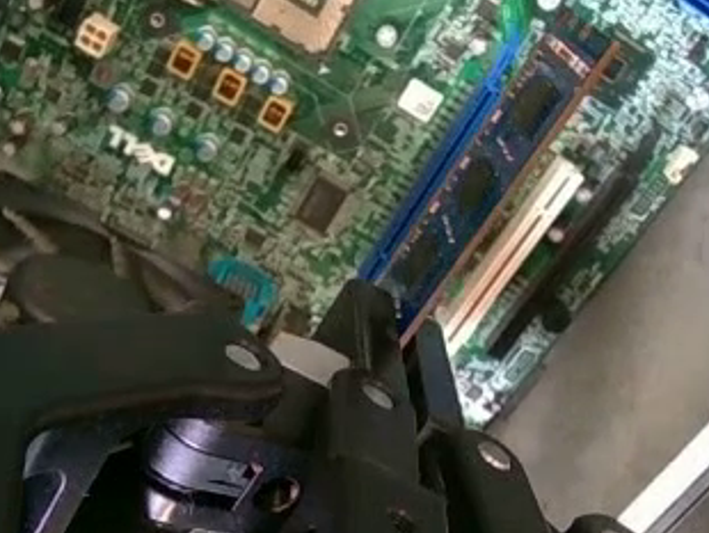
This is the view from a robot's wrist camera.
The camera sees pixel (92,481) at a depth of 9.6 centimeters.
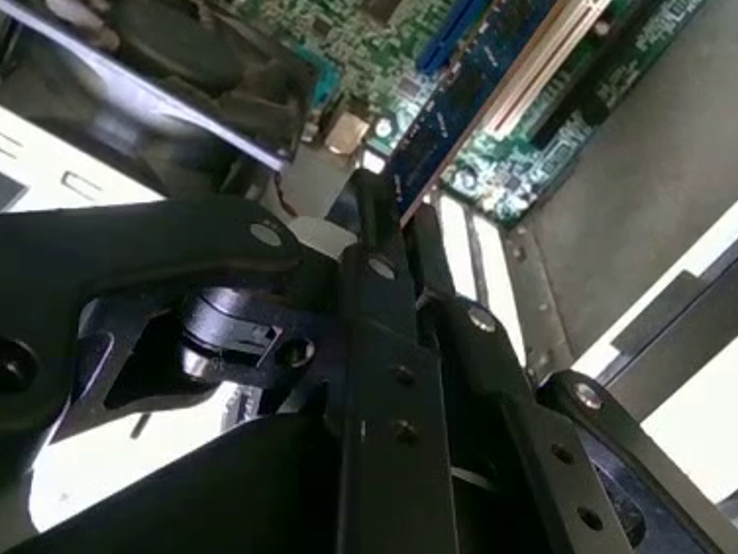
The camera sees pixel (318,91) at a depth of 33.6 centimeters.
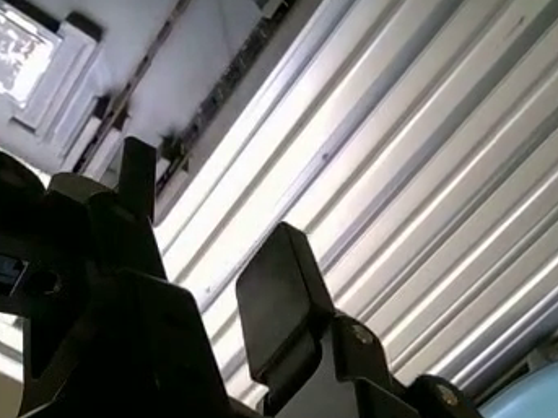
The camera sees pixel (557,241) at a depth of 36.3 centimeters.
